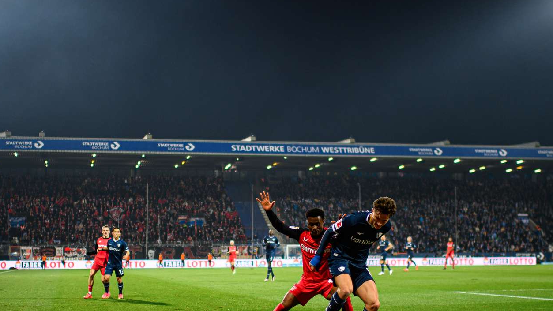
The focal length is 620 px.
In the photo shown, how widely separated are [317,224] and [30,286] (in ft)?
56.4

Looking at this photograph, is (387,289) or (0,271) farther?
(0,271)

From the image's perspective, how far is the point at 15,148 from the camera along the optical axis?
49308mm

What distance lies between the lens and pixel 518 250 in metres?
56.0

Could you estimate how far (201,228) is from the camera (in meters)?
53.9

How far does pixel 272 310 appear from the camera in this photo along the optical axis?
45.4 feet

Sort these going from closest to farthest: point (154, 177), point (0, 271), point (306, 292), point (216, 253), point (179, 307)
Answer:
point (306, 292)
point (179, 307)
point (0, 271)
point (216, 253)
point (154, 177)

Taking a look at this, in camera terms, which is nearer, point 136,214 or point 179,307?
point 179,307

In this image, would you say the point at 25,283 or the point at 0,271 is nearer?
the point at 25,283

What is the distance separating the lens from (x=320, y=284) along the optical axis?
8.56 meters

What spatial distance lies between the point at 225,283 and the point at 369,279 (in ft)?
56.0

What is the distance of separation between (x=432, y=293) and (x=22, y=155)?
43.7 meters

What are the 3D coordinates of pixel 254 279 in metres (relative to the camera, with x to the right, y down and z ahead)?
(-0.99, 5.67, 28.35)

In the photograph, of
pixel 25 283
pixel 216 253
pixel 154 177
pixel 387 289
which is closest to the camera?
pixel 387 289

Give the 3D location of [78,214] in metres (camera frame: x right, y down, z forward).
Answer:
(-16.85, 5.05, 53.04)

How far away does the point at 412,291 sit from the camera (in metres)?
19.2

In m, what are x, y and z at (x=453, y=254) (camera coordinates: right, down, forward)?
(14.16, 7.91, 49.30)

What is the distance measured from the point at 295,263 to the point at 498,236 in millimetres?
20404

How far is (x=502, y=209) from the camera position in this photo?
61.2m

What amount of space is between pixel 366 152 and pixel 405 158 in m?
4.12

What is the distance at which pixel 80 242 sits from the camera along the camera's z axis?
49893 millimetres

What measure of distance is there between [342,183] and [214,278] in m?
35.2

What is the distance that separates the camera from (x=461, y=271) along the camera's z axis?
118 feet
